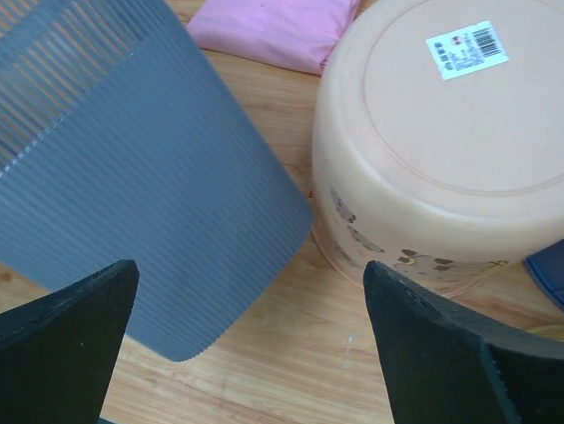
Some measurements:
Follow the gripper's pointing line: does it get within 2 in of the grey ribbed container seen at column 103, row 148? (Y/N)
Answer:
N
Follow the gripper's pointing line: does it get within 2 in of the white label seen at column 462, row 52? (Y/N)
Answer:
N
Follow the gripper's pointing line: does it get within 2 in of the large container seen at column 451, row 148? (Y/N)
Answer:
N
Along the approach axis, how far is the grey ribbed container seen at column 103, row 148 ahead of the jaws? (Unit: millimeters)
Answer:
114 mm or so.
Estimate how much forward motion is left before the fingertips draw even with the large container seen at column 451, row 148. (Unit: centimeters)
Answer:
The large container seen at column 451, row 148: 10.2 cm.
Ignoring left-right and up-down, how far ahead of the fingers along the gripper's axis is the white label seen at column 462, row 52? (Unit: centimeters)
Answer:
That'd be 16.2 cm.
